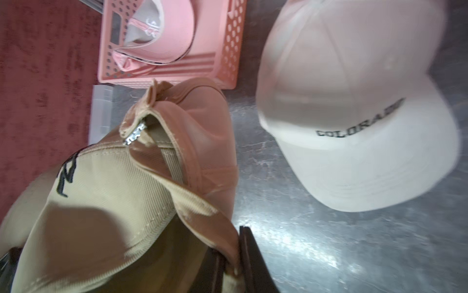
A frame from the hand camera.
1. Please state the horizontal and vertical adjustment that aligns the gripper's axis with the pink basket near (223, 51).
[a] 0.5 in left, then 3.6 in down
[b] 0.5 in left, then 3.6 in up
b
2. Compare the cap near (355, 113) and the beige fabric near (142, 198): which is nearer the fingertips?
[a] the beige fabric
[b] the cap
a
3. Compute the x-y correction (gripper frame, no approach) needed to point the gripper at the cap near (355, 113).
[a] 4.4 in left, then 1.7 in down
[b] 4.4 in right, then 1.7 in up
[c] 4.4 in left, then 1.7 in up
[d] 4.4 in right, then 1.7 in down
b
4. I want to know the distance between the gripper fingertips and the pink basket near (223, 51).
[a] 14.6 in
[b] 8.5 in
b
